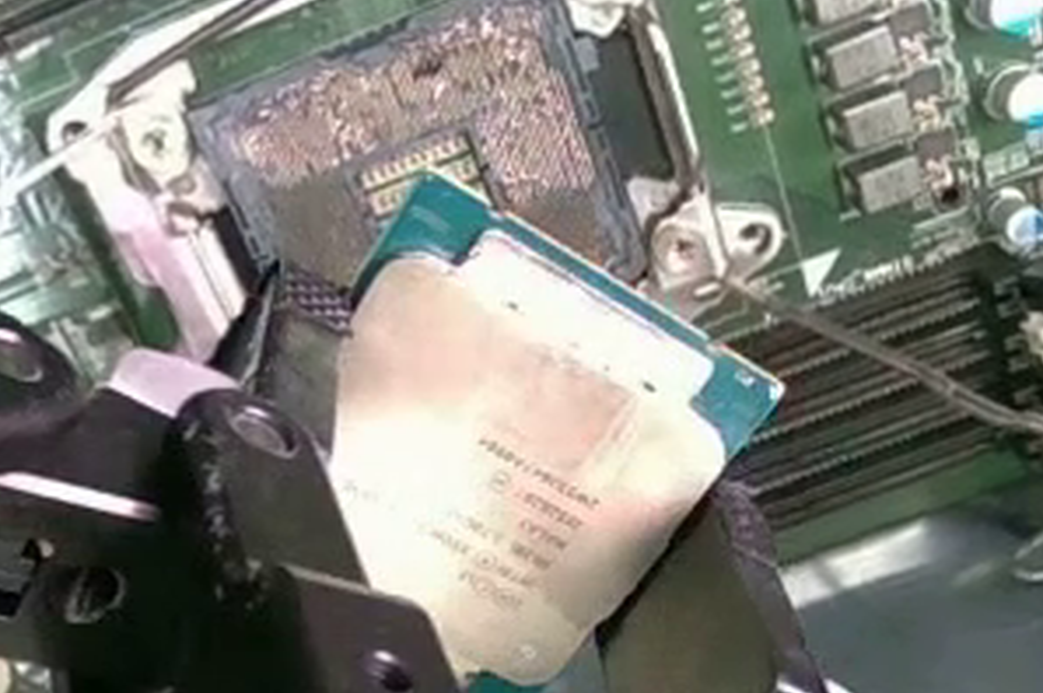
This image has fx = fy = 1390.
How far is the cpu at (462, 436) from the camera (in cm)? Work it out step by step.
Physical span ≈ 4.2 cm
Endpoints: (338, 358), (655, 558)
Apparent span = √((655 - 338)² + (558 - 358)²) = 375 px
Distance = focal length × physical span / apparent span = 1390 × 4.2 / 375 = 15.6 cm
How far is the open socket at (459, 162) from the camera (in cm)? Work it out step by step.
Physical span ≈ 5.8 cm
Endpoints: (249, 239), (597, 112)
Apparent span = √((597 - 249)² + (239 - 112)²) = 370 px
Distance = focal length × physical span / apparent span = 1390 × 5.8 / 370 = 21.8 cm
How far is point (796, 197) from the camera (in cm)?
22.5
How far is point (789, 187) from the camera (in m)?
0.224
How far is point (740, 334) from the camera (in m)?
0.237
